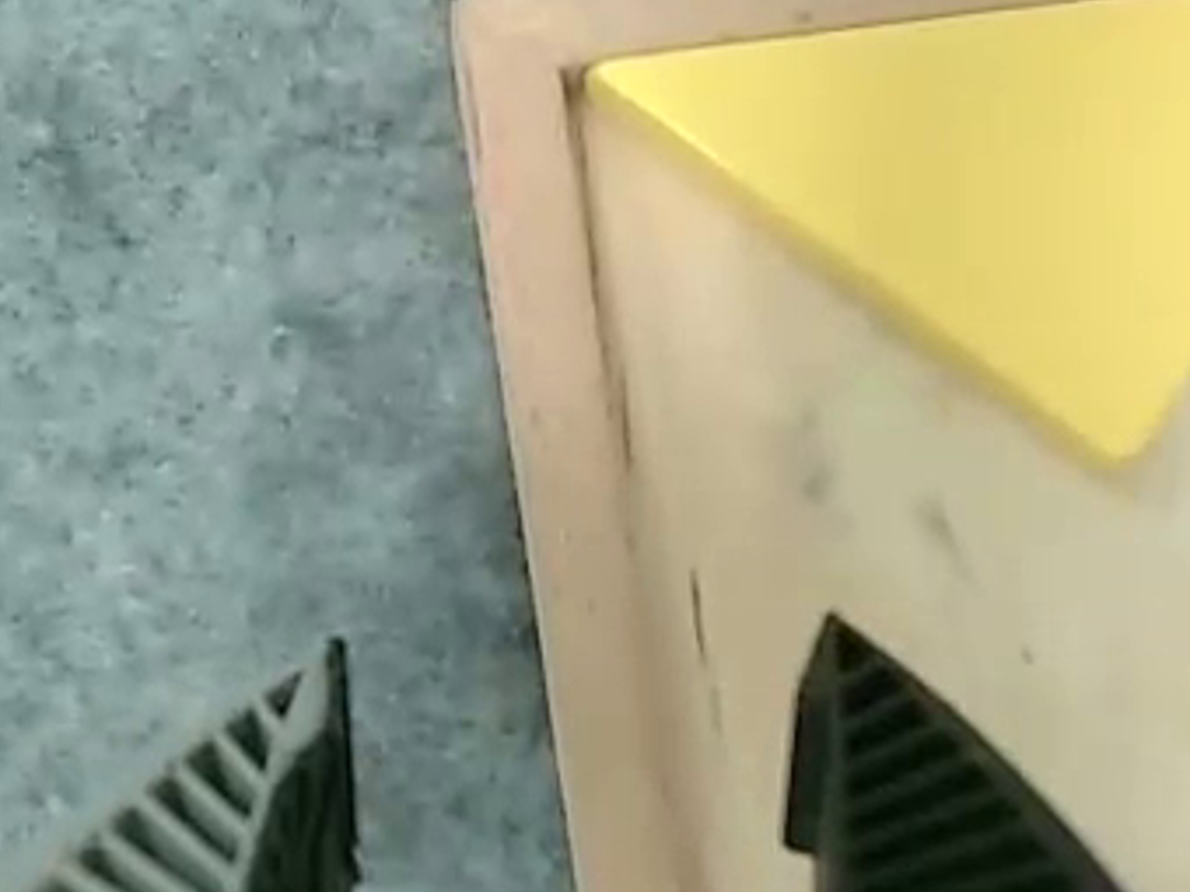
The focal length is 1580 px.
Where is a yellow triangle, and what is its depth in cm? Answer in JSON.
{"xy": [1065, 190], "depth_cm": 16.5}
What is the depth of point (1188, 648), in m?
0.17
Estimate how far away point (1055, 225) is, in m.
0.16
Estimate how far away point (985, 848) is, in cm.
10.2
